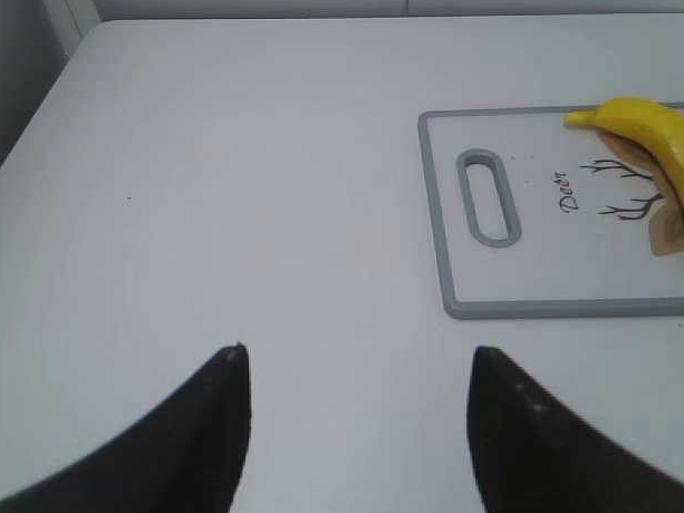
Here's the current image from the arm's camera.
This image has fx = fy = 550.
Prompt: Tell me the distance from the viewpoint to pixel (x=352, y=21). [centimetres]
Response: Roughly 65.8 centimetres from the viewpoint.

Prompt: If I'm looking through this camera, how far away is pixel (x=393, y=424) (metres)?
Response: About 0.340 metres from the camera.

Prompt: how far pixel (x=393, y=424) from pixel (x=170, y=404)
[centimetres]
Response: Roughly 26.7 centimetres.

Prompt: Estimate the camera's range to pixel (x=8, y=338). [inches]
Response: I'd say 15.2 inches.

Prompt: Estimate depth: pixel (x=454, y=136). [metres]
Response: About 0.506 metres from the camera.

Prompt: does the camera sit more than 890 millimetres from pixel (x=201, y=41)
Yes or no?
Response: no

